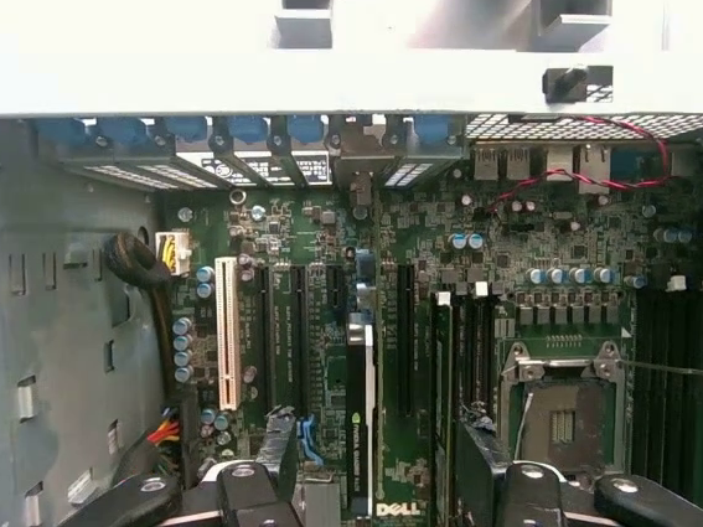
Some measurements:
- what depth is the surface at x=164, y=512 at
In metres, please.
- Around 0.086 m.
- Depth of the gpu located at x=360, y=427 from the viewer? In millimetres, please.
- I'd say 218 mm.
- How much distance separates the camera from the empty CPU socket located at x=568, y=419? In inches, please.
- It's about 11.4 in away.
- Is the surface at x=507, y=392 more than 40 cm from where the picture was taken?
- No.
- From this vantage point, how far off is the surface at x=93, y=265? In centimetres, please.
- Roughly 21.2 cm.
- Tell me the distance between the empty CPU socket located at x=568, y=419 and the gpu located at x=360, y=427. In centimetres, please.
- Straight line: 14.7 cm.
